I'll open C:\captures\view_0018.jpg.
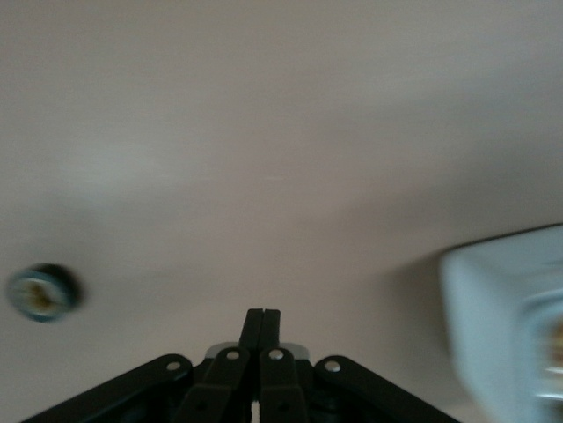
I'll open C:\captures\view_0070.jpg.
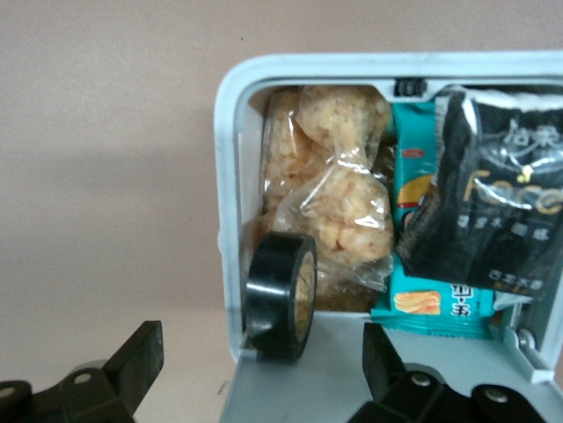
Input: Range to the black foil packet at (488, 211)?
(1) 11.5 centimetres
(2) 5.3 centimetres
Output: 1
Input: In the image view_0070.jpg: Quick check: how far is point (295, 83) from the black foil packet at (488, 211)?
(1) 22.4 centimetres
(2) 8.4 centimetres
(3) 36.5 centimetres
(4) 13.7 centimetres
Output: 2
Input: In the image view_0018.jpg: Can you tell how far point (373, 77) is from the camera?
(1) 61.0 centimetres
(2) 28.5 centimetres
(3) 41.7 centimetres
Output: 2
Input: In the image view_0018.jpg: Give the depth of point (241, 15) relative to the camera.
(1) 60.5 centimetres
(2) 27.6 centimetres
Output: 2
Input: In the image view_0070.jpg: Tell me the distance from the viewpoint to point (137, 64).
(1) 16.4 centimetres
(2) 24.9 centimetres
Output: 2
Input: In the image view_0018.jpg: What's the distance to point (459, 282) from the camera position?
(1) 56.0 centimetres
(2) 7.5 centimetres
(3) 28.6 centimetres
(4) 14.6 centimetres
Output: 3
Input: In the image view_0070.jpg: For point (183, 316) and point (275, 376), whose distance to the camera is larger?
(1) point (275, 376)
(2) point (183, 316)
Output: 2
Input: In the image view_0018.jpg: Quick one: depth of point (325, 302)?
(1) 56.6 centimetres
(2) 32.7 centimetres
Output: 2
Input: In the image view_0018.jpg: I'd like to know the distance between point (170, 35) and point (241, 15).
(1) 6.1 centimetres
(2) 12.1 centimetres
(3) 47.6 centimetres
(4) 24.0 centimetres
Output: 1
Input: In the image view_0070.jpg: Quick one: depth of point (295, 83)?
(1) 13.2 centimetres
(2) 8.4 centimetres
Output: 1
